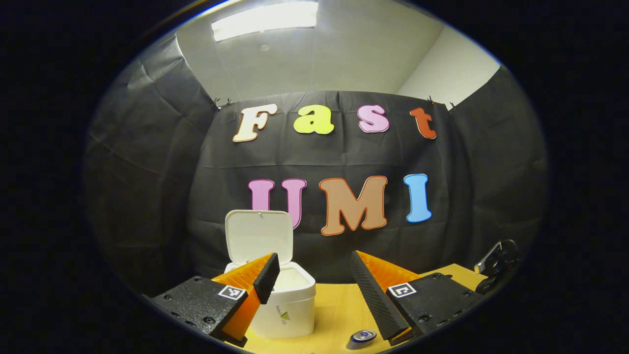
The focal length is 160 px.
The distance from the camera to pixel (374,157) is 73.4 cm.
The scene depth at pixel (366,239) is 67.7 cm.
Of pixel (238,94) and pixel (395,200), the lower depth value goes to pixel (395,200).
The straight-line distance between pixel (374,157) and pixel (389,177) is 13.9 cm.
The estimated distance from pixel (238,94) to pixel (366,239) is 252.3 cm.
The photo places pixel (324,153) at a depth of 78.0 cm.
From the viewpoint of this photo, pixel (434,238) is 56.9 cm away.
